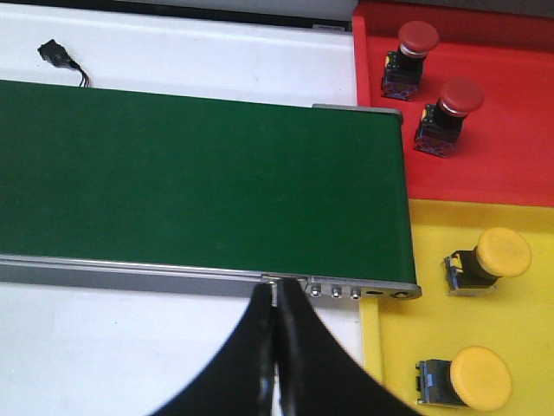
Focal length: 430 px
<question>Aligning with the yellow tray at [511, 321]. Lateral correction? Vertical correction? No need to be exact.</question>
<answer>The sideways and vertical offset from the gripper's axis to the yellow tray at [511, 321] is 19 cm right and 15 cm down.</answer>
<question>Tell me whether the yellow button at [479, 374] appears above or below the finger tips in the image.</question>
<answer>In the image, the yellow button at [479, 374] is below the finger tips.</answer>
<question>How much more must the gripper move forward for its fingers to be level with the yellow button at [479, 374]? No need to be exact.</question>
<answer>Moving straight along its axis, the tool tip reaches the level of the yellow button at [479, 374] after 11 cm.</answer>
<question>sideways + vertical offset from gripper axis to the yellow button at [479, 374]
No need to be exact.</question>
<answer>To center the yellow button at [479, 374] on the tool axis, the gripper moves 12 cm right and 12 cm down.</answer>
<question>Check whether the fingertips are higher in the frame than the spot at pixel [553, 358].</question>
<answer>Yes.</answer>
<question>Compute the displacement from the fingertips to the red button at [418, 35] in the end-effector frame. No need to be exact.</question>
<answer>The TCP reaches the red button at [418, 35] after a tool-frame translation of 13 cm right, 7 cm up and 33 cm forward.</answer>
